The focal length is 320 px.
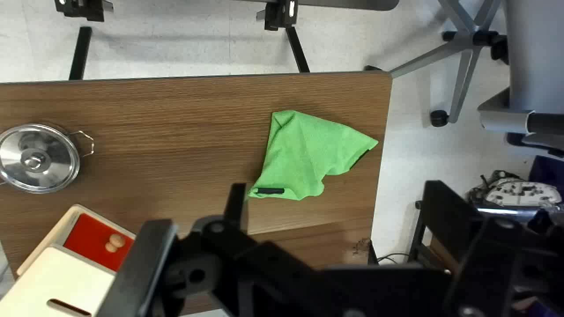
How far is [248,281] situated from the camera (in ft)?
0.302

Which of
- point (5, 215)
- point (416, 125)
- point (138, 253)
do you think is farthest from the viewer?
point (416, 125)

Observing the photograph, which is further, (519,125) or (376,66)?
(376,66)

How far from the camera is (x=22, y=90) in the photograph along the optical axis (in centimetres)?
43.3

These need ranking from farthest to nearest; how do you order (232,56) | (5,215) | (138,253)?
(232,56)
(5,215)
(138,253)

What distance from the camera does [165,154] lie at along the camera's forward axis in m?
0.508

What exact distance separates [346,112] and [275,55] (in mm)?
704

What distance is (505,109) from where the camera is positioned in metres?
0.802

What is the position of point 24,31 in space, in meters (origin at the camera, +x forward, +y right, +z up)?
(0.974, -0.782, 0.389)

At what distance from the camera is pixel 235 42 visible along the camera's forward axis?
1127 millimetres

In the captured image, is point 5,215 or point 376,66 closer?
point 5,215

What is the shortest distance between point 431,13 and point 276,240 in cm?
107.8

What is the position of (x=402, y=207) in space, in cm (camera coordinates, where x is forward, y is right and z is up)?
(158.2, 57.8, -23.1)

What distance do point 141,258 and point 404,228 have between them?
170.7 centimetres

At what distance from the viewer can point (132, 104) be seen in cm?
47.0

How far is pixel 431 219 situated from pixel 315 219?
0.479m

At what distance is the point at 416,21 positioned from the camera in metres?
1.214

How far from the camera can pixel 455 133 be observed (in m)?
1.456

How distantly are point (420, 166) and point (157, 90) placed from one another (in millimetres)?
1317

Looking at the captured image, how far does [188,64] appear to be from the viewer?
111.8 cm

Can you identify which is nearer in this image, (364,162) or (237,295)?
(237,295)

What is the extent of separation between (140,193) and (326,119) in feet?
1.074

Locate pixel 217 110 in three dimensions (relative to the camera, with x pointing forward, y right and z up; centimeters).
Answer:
(49.9, -10.2, 7.6)
